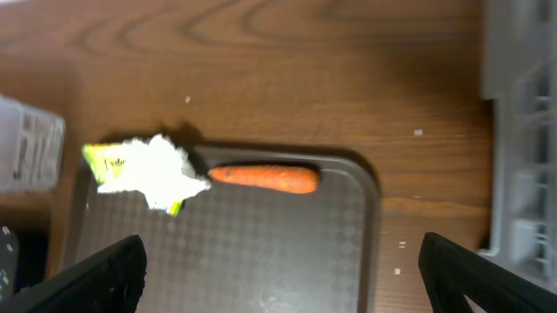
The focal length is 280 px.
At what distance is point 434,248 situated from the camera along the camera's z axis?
3.44 inches

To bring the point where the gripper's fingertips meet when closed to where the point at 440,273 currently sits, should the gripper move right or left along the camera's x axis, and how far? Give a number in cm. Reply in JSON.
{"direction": "right", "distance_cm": 5.0}

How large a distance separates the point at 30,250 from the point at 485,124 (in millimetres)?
601

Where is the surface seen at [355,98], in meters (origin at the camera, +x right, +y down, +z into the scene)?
(0.092, -0.066, 0.328)

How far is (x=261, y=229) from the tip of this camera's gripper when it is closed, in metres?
0.244

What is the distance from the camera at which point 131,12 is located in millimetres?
433

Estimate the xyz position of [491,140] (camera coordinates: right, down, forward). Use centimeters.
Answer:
(22.1, -1.5, 28.7)

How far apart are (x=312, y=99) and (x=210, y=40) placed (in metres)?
0.170

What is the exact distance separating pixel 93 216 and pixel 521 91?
19.94 inches

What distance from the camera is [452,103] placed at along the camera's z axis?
0.987 ft

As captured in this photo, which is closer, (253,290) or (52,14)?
(253,290)

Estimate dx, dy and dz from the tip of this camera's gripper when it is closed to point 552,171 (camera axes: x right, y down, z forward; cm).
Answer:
(18.8, -2.4, 9.6)

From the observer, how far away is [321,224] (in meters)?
0.317

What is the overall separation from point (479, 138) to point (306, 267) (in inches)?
9.00

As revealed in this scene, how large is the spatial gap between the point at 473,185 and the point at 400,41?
0.176 m

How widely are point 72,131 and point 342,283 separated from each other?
44.2 cm

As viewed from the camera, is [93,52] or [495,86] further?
[93,52]

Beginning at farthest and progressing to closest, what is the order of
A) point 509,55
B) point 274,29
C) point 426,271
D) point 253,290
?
point 274,29, point 253,290, point 509,55, point 426,271

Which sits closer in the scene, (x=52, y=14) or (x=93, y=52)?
(x=93, y=52)

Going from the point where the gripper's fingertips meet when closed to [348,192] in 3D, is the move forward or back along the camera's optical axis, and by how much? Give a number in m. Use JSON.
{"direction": "forward", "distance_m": 0.219}

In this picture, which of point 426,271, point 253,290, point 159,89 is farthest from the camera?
point 159,89

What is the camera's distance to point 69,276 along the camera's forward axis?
0.065 metres

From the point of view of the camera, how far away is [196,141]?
373 mm

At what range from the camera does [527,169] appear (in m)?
0.219

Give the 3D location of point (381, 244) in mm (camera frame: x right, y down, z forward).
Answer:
(113, 96, 301)

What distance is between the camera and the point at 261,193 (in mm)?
338

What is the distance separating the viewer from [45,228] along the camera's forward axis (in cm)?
42.0
